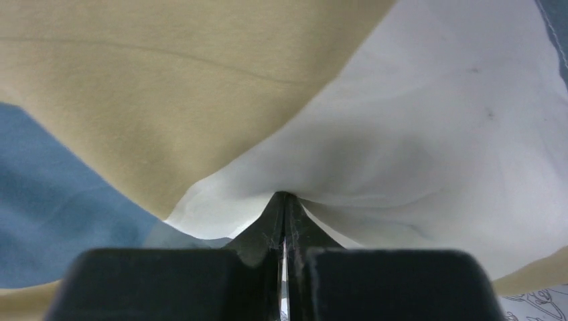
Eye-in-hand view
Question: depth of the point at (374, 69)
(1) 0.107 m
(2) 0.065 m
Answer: 1

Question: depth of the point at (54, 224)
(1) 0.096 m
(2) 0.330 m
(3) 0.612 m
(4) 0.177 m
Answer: 4

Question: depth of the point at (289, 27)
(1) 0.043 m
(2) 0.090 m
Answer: 2

